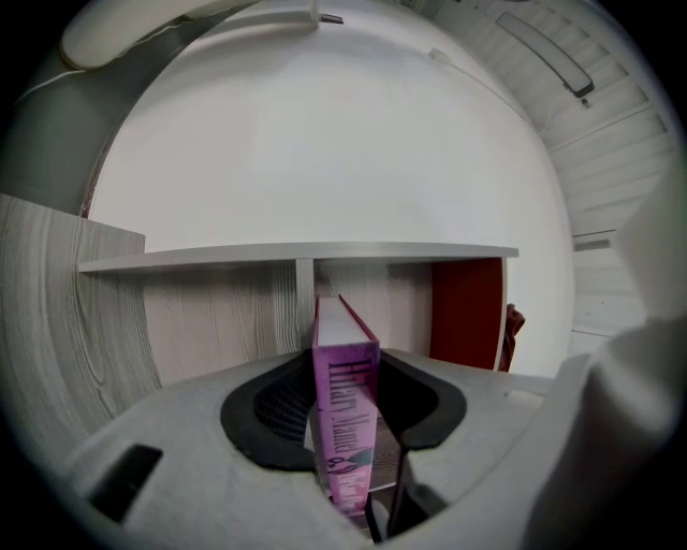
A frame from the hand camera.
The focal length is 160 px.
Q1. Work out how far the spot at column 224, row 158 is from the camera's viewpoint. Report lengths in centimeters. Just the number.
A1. 21.6

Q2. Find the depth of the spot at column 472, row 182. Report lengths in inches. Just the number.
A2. 11.6

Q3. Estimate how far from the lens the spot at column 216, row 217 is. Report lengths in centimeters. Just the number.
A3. 21.6

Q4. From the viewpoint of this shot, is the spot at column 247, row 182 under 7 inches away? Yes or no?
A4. No

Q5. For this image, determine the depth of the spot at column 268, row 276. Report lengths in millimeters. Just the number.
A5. 223

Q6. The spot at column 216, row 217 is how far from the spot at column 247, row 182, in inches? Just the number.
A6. 3.1

